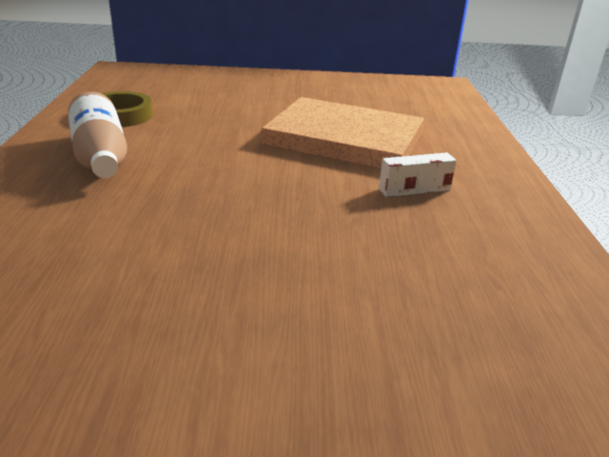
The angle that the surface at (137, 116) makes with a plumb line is 0 deg.
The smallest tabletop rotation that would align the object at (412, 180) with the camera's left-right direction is 17 deg.
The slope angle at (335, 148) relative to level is 89 deg.
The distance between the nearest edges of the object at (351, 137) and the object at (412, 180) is 1.6 inches.
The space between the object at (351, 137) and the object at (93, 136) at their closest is 7.6 inches.
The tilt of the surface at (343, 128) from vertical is 90 deg.
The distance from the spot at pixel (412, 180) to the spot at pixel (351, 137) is 5.4 inches.
